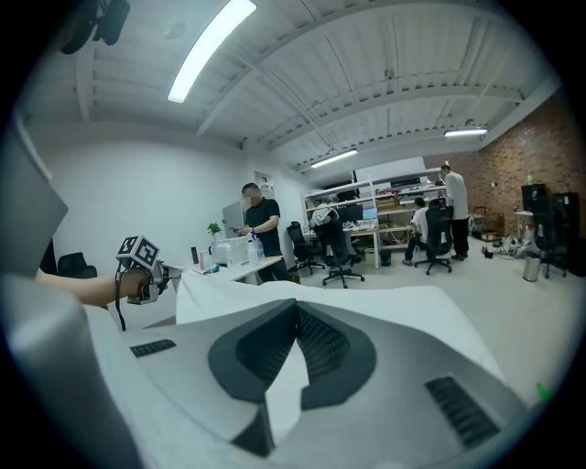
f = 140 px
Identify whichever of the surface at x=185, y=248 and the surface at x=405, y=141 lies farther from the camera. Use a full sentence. For the surface at x=185, y=248 versus the surface at x=405, y=141, the deeper object is the surface at x=405, y=141.
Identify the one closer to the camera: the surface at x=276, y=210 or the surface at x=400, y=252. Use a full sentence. From the camera's viewpoint, the closer of the surface at x=276, y=210 and the surface at x=400, y=252 is the surface at x=276, y=210.
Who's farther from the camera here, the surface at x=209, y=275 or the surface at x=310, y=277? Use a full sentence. Of the surface at x=209, y=275 and the surface at x=310, y=277, the more distant from the viewpoint is the surface at x=310, y=277.
